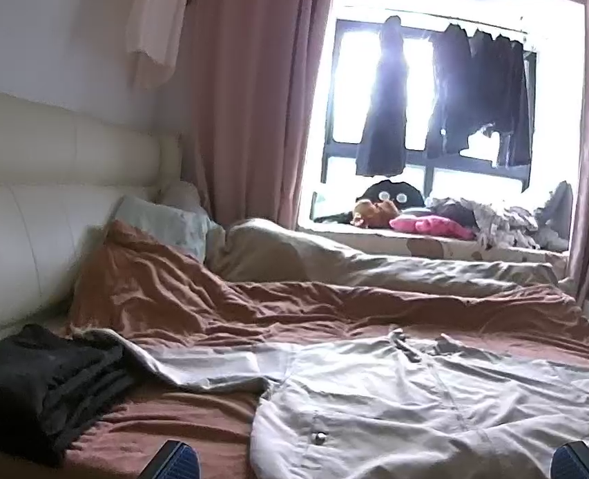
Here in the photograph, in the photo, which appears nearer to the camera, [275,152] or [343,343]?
[343,343]

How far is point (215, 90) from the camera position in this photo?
1.979 m

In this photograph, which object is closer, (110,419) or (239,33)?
(110,419)

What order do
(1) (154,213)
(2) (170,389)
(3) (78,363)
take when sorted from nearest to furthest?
(3) (78,363)
(2) (170,389)
(1) (154,213)

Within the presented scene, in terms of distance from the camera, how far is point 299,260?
1.552 m

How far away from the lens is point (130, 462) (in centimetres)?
46.2

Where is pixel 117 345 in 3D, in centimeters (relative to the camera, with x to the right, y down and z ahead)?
(-33.4, 17.8, 71.9)

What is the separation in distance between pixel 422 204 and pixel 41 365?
2393mm

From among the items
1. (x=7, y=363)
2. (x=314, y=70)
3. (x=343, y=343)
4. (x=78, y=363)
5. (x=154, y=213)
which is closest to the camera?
(x=7, y=363)

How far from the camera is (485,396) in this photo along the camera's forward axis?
2.212 feet

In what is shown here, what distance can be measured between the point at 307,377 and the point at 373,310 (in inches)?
20.42

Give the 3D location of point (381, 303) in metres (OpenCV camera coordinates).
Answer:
(0.264, 0.194, 1.260)

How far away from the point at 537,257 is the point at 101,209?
80.57 inches

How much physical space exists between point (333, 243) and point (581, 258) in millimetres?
1274

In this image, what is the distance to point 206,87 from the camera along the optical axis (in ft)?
6.603

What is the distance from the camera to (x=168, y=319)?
1.096 m

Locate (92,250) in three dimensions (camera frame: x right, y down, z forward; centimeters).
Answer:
(-68.4, 1.0, 131.7)

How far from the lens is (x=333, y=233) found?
2.120 m

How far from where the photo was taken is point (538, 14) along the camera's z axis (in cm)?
214.3

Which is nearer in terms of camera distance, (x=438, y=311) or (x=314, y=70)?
(x=438, y=311)

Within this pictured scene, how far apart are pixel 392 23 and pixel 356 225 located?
1.315 meters

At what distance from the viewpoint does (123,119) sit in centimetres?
170.9

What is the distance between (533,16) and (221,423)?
2.880 metres
